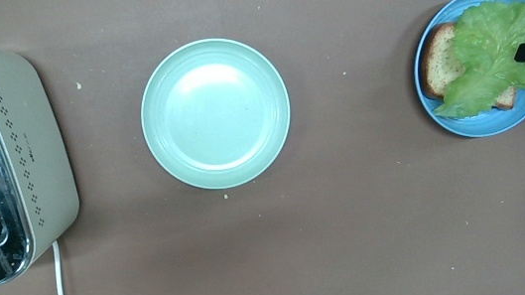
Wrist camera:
<question>is the pale mint-green plate at (216,113) thinner than 20 inches across
Format: JSON</question>
<answer>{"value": true}</answer>
<question>Determine whether the ruffled green lettuce leaf or the toaster is closer to the camera. Format: JSON</question>
<answer>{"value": "toaster"}</answer>
<question>How far does the blue plate at (469,127) lie from the point of view of this shot? Report lengths in inches. Format: JSON</question>
<answer>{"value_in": 21}</answer>
<question>Not the pixel distance, the real one: how far is the ruffled green lettuce leaf at (489,59) from the blue plate at (469,127)? Report lengths in inches. Format: JSON</question>
<answer>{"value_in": 4}</answer>
